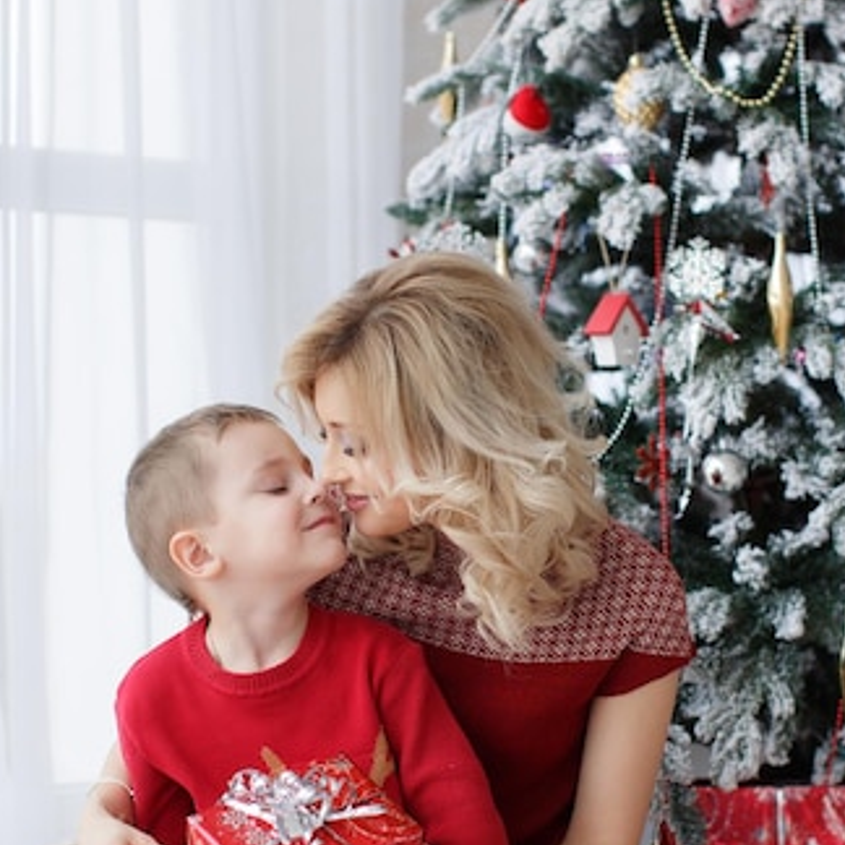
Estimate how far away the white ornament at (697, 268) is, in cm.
266.2
